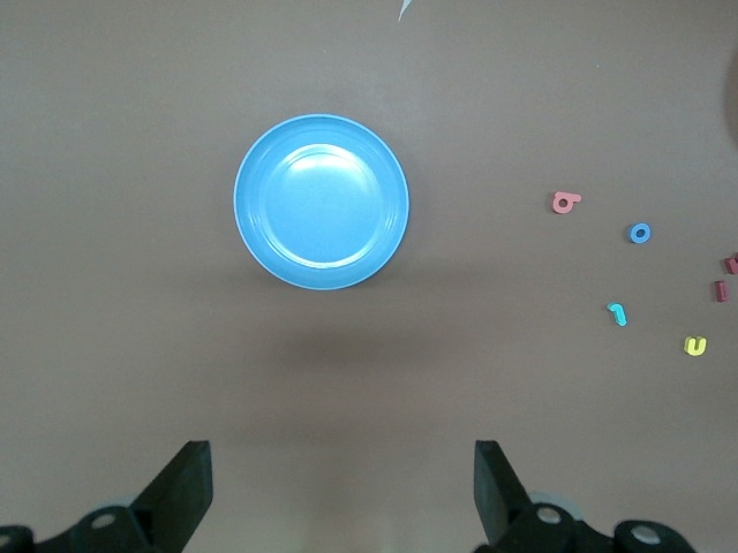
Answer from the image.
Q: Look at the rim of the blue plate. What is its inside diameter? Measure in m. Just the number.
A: 0.18
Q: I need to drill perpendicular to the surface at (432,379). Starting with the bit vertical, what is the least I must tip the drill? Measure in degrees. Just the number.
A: 0
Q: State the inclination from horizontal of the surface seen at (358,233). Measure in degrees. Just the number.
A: 3
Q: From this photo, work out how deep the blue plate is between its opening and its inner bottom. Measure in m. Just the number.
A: 0.02
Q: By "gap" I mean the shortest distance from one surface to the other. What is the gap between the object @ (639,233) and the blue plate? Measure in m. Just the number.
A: 0.28
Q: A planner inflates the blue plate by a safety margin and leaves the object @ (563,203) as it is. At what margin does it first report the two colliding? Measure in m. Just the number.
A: 0.17
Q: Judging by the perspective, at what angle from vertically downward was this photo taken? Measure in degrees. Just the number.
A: 12
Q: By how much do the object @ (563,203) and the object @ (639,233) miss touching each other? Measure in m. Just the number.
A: 0.08
